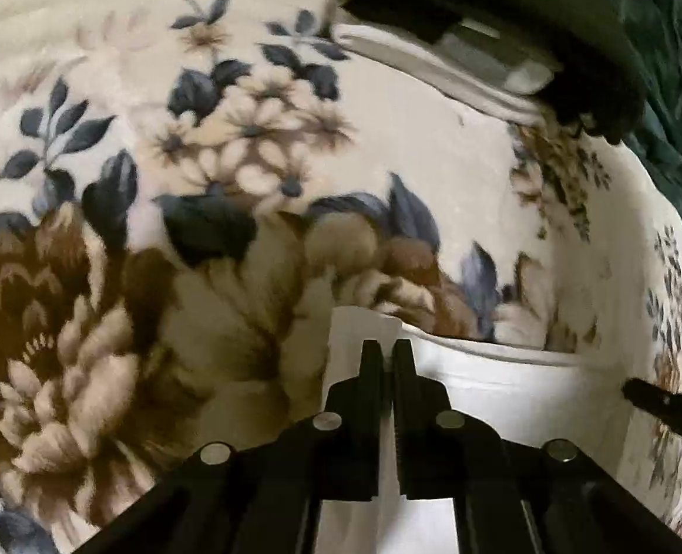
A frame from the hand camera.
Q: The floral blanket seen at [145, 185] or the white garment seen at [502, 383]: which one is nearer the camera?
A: The floral blanket
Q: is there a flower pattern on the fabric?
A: Yes, large flowers and leaves.
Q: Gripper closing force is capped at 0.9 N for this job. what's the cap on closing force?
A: The closing force is capped at 0.9 N.
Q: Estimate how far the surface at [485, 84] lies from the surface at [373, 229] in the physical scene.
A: 16.4 centimeters
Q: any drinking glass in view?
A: No, there's no drinking glass in view.
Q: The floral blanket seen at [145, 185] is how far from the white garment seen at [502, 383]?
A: 22.2 centimeters
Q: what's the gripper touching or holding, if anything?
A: Its closed tips are at the edge of a white piece of cloth, but it's not clear whether they are gripping it.
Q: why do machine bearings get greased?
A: Grease cuts friction and wear between the moving parts.
